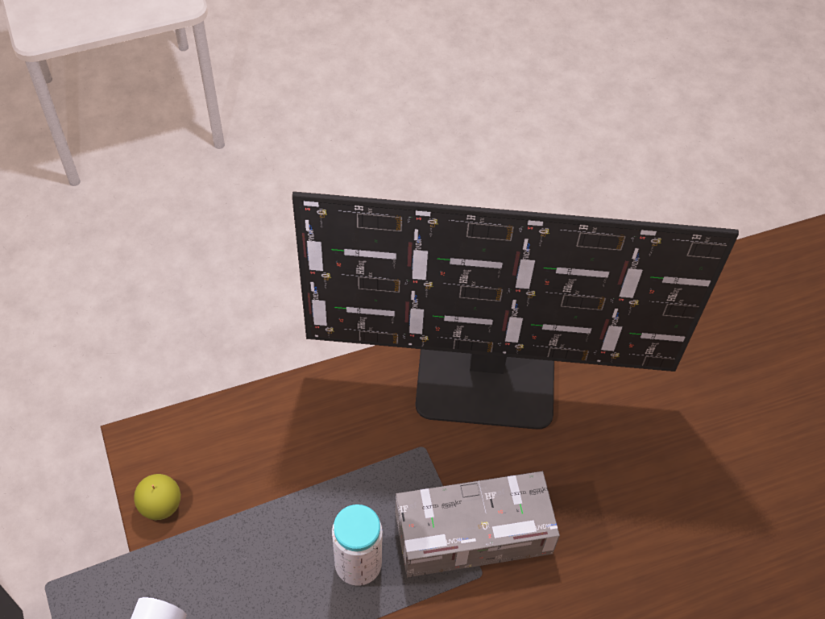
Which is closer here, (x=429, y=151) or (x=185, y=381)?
(x=185, y=381)

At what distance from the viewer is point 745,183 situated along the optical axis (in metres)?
2.88

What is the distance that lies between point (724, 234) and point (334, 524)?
64.2 centimetres

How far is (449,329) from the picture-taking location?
1664mm

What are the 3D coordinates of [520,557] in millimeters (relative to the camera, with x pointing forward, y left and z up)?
(1616, -159, -364)

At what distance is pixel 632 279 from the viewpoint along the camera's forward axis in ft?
4.97

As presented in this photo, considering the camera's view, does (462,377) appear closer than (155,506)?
No

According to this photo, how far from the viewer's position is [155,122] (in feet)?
9.62

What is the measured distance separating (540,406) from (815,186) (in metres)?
1.49

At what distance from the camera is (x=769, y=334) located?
185.1 cm

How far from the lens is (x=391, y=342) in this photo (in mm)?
1712

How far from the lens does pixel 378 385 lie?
1776mm

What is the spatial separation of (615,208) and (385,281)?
4.542ft

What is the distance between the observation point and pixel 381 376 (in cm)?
178.5

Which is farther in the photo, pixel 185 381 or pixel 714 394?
pixel 185 381

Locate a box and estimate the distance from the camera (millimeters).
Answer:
[475, 524], 1573 millimeters

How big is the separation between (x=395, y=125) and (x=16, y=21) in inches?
38.63

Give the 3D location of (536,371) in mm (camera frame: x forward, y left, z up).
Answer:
(1788, -202, -100)
